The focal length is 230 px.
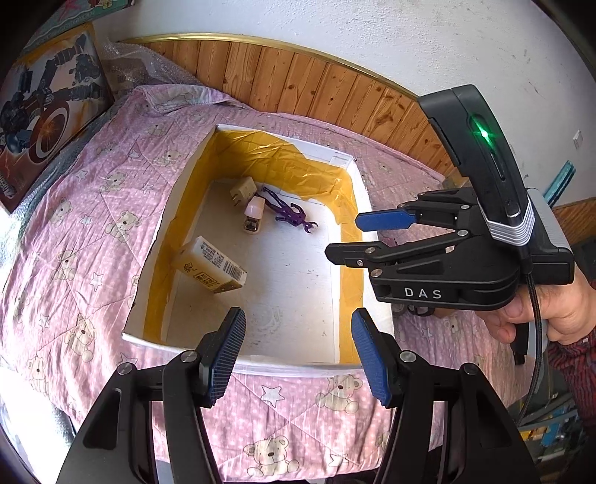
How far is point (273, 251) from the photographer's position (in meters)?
0.342

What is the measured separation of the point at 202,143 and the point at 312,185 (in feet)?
0.661

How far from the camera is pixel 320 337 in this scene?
11.43 inches

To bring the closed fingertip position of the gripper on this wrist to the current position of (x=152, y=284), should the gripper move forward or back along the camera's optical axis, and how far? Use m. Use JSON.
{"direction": "forward", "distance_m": 0.055}

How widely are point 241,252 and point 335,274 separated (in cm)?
14.6

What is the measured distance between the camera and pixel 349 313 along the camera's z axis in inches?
10.55

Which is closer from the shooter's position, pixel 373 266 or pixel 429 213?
pixel 373 266

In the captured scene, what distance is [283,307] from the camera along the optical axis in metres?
0.300

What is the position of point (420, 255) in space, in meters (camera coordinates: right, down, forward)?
(0.073, 0.002, 0.123)

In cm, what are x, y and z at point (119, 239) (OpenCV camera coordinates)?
(-27.2, -2.0, 27.0)

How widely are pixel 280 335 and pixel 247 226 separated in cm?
16.9

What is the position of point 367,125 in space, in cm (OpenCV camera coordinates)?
(21.8, -39.7, 61.2)

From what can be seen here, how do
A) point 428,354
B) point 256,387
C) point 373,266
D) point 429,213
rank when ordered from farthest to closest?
point 428,354 → point 256,387 → point 429,213 → point 373,266

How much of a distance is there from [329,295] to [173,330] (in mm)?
221

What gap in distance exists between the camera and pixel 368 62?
44.5cm

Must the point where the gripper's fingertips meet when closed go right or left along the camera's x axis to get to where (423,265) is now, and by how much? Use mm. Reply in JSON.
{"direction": "right", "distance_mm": 67}

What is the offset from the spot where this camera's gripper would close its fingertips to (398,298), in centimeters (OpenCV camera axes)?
(5.6, -0.9, -1.4)

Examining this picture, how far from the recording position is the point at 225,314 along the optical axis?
271 millimetres

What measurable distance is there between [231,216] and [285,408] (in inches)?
11.38

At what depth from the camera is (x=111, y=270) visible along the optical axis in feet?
0.795

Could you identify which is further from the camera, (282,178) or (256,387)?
(282,178)

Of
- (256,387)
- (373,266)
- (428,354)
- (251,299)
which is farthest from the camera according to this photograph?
(428,354)

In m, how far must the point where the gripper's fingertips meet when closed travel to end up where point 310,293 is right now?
0.194

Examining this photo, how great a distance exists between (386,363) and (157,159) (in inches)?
19.67

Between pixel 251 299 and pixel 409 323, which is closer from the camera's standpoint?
pixel 251 299

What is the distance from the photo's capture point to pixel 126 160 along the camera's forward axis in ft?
1.147

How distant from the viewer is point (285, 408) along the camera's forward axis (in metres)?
0.227
